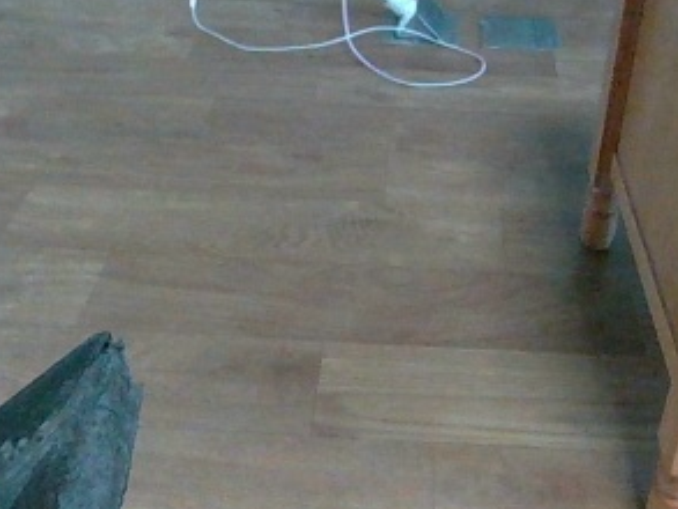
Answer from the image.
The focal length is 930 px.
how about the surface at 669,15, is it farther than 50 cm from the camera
Yes
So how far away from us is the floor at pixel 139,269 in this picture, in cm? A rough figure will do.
97 cm
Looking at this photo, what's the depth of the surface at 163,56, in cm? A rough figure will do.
135 cm
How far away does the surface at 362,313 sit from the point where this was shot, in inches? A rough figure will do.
36 in
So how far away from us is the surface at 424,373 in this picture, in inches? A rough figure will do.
33 in
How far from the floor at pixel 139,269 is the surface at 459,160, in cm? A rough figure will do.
40 cm
